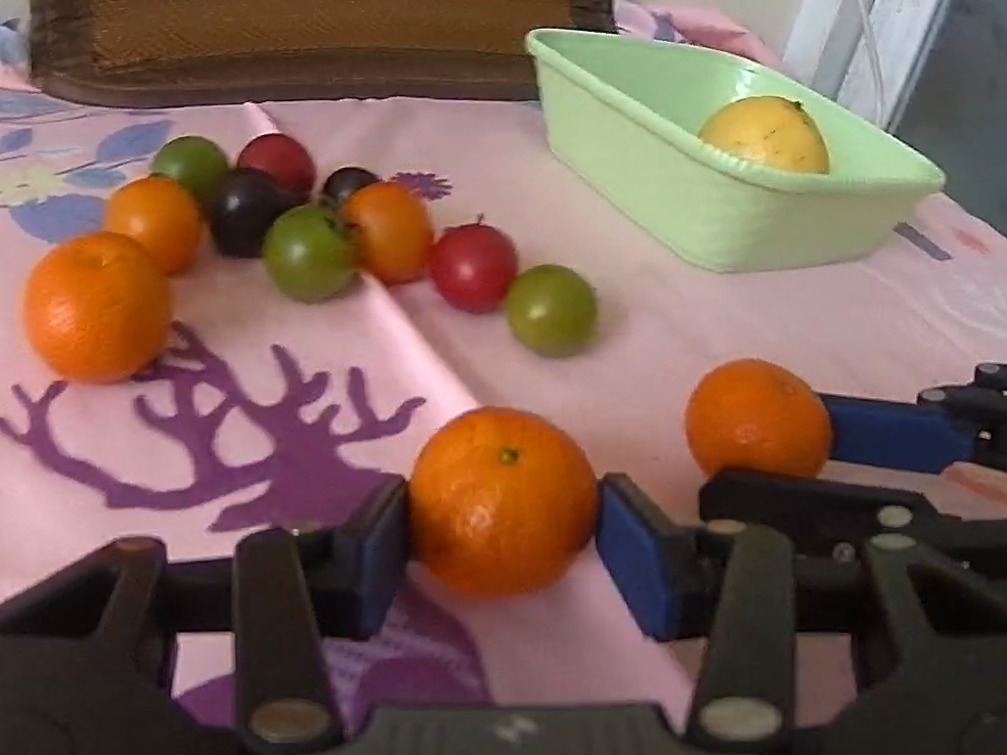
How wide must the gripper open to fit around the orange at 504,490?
3.7 centimetres
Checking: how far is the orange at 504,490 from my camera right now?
13.9 centimetres
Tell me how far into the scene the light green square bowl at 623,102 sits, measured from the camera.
28.8 centimetres
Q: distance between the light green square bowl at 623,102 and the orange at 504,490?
19.4 centimetres
